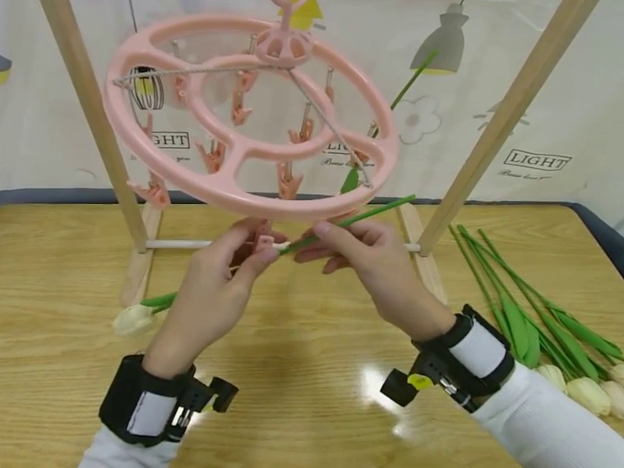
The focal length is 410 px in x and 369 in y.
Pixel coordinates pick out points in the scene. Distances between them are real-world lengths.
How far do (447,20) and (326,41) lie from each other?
147mm

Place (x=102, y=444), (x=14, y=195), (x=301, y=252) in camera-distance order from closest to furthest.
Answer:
(x=102, y=444), (x=301, y=252), (x=14, y=195)

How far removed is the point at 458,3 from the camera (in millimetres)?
480

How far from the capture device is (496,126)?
0.441 m

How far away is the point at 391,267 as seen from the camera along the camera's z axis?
34.4cm

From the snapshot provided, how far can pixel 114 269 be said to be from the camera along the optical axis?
58.3 centimetres

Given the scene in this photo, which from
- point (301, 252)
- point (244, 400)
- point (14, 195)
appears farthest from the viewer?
point (14, 195)

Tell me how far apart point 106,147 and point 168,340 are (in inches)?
9.75

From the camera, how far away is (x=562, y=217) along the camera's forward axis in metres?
0.738

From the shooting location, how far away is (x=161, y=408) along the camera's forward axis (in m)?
0.305

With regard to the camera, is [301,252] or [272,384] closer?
[301,252]

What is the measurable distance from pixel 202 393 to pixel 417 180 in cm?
51.1

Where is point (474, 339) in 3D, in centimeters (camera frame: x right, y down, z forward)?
(12.5, 9.0, 33.4)

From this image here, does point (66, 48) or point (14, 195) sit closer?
point (66, 48)

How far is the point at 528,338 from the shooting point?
56.2cm

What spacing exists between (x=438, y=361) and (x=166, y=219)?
1.592ft

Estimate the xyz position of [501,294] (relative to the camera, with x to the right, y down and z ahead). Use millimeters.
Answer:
(272, 96, 622)

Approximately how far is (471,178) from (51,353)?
56.7 centimetres

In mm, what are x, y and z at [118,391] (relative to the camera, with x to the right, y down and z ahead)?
(-148, 134, 314)

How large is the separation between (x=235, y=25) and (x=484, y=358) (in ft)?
1.364

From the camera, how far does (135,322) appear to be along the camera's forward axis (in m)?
0.399

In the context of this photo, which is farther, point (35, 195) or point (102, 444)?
point (35, 195)

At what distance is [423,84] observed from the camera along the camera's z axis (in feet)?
1.867
